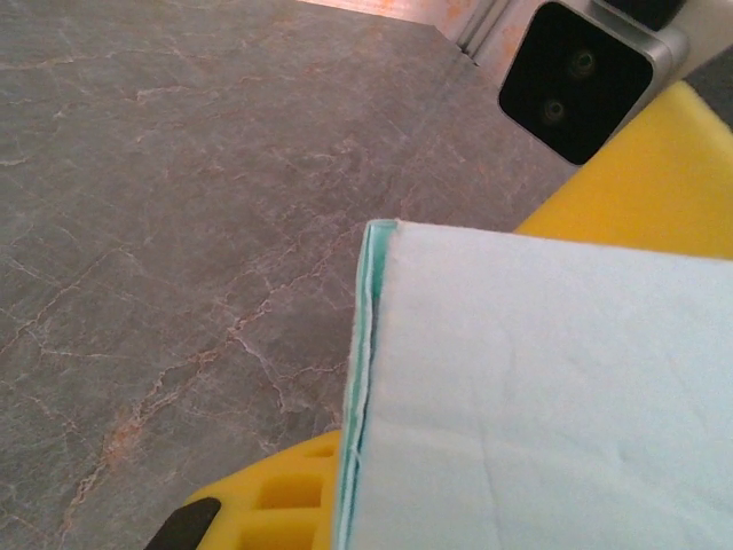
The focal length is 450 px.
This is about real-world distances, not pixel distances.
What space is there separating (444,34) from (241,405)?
65.4cm

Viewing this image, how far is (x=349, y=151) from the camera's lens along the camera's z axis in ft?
1.100

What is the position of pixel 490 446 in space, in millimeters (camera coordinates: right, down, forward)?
(12, 16, 43)

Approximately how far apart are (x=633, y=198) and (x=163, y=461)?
0.165m

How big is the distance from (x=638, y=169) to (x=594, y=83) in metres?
0.091

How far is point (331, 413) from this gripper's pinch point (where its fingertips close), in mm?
112

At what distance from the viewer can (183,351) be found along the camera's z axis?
0.615ft

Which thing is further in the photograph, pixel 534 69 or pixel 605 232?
pixel 534 69

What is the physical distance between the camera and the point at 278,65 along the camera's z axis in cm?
36.6

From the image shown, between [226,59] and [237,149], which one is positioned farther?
[226,59]

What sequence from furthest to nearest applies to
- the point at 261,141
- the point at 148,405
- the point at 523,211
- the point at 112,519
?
the point at 523,211 > the point at 261,141 > the point at 148,405 > the point at 112,519

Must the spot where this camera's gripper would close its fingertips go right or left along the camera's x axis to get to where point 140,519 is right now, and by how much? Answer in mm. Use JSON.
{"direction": "left", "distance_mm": 74}

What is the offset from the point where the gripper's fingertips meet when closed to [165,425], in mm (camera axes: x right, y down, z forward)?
(-74, 21, 73)

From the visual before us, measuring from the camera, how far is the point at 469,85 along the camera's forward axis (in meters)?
0.542

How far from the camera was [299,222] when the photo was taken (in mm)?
265

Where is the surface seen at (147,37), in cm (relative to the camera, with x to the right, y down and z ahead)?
(-14.7, -16.5, 30.8)

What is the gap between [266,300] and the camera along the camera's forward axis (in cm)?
22.1

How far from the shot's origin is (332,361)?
218mm

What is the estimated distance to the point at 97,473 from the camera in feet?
0.489

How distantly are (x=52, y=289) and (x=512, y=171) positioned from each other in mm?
401

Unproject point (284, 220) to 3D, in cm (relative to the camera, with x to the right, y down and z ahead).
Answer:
(-4.4, -3.2, 26.1)

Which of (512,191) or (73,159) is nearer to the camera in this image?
(73,159)

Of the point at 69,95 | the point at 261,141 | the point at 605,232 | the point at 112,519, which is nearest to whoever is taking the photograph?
the point at 605,232

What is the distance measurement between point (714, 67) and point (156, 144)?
0.252 meters

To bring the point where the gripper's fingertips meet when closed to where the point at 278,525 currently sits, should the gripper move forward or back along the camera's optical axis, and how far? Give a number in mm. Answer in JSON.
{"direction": "back", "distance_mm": 35}

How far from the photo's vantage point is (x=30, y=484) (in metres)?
0.140

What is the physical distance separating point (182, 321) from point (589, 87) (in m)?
0.178
